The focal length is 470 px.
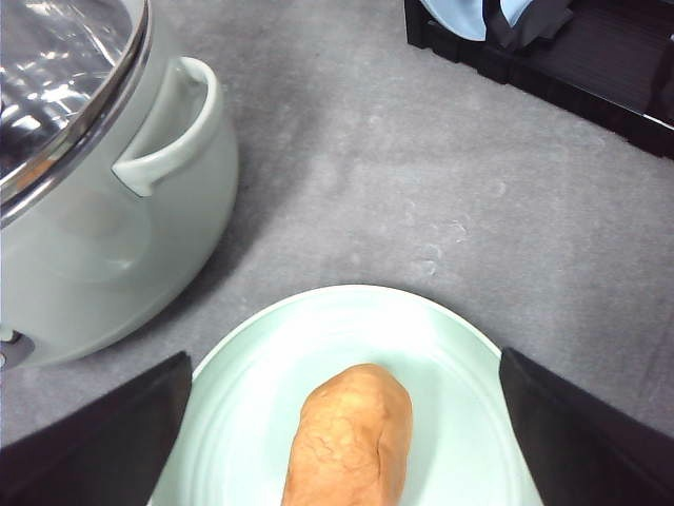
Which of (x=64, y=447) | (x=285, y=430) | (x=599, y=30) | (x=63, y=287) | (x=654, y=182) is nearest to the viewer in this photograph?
(x=64, y=447)

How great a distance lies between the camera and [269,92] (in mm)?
400

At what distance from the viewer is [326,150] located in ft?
1.180

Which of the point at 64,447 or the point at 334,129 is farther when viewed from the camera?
the point at 334,129

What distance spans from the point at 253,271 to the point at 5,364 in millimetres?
144

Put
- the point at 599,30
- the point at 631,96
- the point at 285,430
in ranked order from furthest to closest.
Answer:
the point at 599,30
the point at 631,96
the point at 285,430

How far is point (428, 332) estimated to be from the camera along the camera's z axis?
0.268 metres

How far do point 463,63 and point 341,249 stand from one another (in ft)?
0.601

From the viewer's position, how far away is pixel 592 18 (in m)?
0.364

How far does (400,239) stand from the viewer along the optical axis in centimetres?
31.3

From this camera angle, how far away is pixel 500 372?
4.95 inches

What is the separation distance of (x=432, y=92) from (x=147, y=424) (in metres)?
0.330

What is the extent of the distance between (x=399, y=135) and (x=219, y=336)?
19.2 cm

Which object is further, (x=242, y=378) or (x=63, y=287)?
(x=242, y=378)

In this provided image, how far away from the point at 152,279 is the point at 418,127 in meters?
0.214

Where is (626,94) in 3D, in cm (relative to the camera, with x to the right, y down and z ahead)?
(19.1, -10.7, 32.6)

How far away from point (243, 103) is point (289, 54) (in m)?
0.063

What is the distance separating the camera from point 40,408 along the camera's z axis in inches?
11.91

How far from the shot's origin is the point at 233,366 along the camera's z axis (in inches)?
10.85

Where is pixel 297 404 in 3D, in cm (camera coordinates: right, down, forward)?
(-2.8, 8.7, 27.1)

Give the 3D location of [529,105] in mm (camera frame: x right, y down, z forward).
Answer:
(132, -105, 345)

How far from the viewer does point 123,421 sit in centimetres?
9.1

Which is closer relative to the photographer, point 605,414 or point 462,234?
point 605,414
